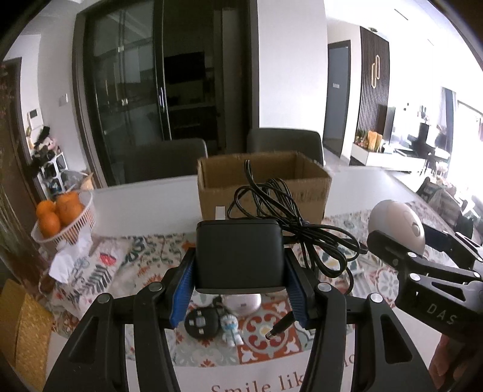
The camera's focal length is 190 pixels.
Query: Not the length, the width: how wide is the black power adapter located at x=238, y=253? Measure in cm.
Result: Roughly 5.0 centimetres.
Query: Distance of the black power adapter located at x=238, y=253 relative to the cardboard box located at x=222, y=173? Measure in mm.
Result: Roughly 318 millimetres.
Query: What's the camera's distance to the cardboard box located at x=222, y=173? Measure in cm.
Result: Roughly 40.2 centimetres.
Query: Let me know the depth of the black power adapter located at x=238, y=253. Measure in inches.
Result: Roughly 4.0 inches.
